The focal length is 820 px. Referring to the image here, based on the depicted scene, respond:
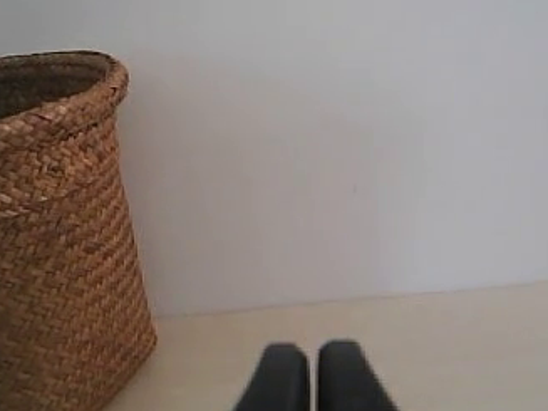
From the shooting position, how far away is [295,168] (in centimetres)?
68.9

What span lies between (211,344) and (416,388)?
0.615 ft

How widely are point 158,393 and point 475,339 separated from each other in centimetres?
24.3

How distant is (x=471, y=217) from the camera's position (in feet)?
2.269

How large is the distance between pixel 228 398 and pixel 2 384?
0.155m

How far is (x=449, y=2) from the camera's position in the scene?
621mm

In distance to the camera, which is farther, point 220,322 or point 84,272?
point 220,322

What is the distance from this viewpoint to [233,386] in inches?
24.37

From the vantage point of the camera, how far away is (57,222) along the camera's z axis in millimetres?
528

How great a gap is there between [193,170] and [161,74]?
0.085 m

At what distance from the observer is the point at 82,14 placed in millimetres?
654

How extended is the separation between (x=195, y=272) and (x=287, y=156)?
138 millimetres

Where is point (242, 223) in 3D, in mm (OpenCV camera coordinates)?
(-27, 16, 714)

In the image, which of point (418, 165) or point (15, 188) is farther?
point (418, 165)

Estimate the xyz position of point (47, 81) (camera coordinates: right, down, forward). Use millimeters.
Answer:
(-183, -101, 681)

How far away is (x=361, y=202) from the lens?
2.282ft

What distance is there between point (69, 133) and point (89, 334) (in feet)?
0.488

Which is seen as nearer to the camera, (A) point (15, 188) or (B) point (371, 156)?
(A) point (15, 188)

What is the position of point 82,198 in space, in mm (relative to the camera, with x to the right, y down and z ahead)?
(-123, -5, 543)

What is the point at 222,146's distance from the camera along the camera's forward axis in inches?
27.06

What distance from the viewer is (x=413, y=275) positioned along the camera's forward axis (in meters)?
0.719
